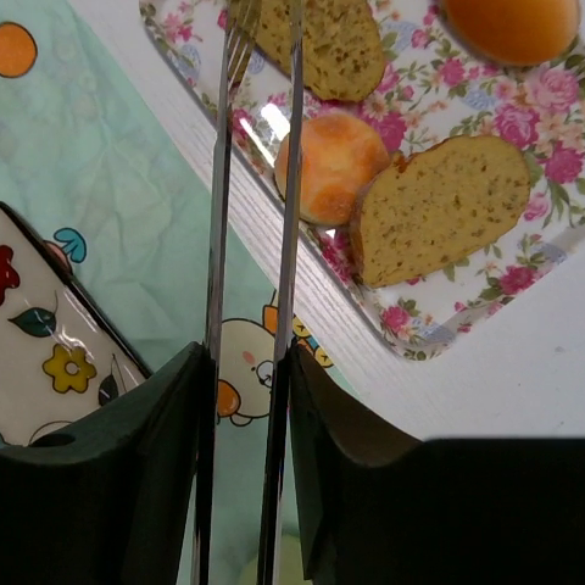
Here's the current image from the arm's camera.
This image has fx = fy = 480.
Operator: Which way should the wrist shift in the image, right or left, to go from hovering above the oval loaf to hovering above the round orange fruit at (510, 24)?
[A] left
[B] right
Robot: B
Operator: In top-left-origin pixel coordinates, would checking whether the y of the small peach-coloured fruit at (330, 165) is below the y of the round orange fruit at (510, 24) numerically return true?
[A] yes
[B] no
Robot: B
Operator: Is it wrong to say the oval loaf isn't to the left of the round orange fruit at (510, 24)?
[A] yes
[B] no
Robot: A
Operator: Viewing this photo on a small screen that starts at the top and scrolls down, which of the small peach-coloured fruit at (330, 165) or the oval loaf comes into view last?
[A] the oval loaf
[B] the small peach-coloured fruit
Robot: B
